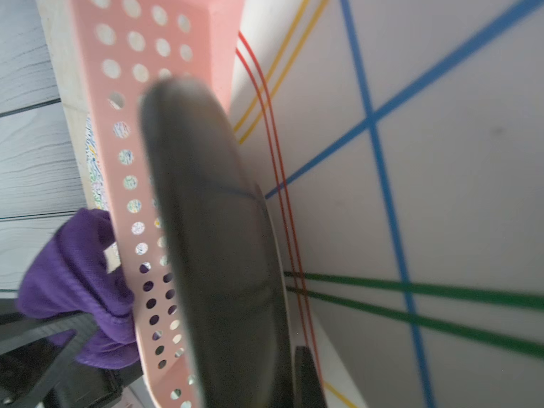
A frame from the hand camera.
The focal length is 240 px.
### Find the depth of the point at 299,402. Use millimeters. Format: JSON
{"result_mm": 64}

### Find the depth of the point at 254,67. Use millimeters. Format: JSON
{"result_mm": 128}

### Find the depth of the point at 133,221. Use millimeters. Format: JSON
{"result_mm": 158}

